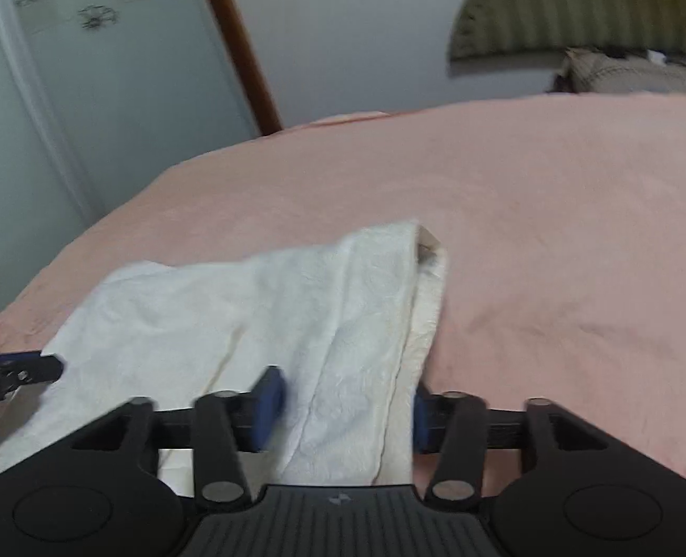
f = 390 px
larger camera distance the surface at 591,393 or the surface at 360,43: the surface at 360,43
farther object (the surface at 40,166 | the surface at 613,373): the surface at 40,166
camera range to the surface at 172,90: 1097 mm
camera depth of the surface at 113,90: 903 mm
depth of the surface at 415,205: 305 mm
